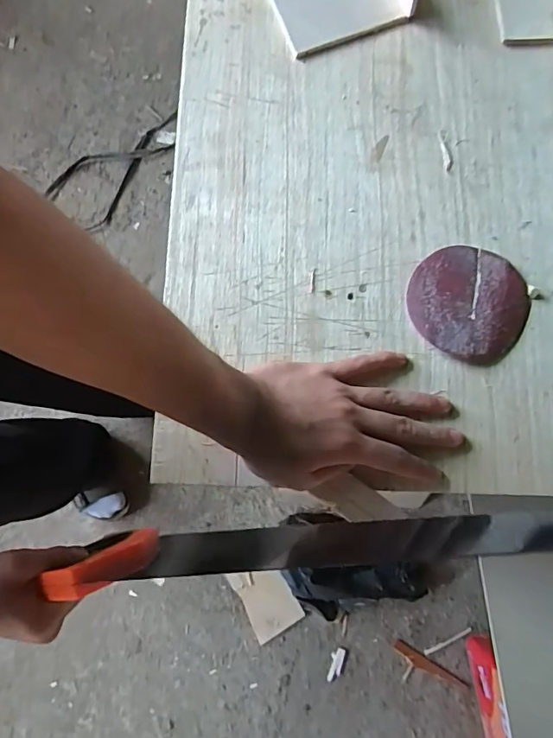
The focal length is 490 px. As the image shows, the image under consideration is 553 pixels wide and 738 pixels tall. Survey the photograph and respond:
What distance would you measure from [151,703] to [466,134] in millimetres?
1164

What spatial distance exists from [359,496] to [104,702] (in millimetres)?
986

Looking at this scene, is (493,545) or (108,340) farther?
(493,545)

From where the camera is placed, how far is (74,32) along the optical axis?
4.445ft

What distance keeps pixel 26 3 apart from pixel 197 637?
1735mm

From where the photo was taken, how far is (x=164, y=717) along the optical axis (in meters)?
1.016

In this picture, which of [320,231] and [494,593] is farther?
[494,593]

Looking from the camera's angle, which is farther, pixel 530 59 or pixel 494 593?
pixel 494 593

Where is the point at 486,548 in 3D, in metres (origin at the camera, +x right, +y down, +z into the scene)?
(0.447, 0.381, 1.040)

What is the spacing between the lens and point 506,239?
41.0cm

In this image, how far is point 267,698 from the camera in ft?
3.323

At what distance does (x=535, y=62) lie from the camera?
449mm

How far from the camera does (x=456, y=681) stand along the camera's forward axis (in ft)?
3.331

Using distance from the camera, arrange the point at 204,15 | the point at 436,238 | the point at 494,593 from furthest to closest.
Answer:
the point at 494,593, the point at 204,15, the point at 436,238

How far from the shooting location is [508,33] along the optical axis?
0.453m

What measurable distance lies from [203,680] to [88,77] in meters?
1.546

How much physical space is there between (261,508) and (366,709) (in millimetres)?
458

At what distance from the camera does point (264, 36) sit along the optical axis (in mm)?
459

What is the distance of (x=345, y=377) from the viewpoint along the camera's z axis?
37.4 centimetres

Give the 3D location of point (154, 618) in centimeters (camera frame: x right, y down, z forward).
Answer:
(-26.5, 54.1, 106.1)

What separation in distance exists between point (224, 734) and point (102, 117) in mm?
1514

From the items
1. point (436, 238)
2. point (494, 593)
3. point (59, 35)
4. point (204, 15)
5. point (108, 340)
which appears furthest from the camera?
point (59, 35)

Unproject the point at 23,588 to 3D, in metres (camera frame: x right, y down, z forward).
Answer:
(-0.197, 0.171, 0.381)
